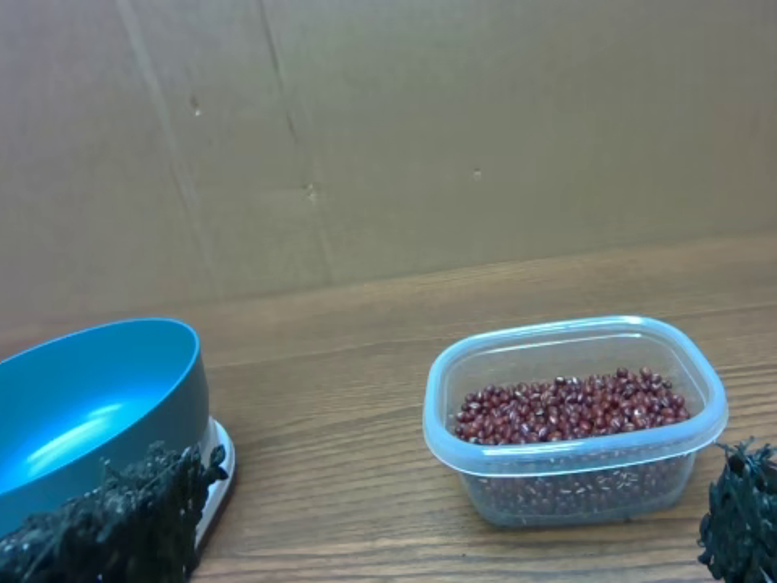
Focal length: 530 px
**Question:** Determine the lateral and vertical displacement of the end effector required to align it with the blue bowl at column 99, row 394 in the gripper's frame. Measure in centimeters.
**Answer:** Left: 26.3 cm, down: 15.3 cm.

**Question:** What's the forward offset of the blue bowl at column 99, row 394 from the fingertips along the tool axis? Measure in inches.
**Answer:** 9.2 in.

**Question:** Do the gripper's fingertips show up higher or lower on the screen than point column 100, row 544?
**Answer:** Higher.

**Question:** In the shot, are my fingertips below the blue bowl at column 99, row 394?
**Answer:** Yes.

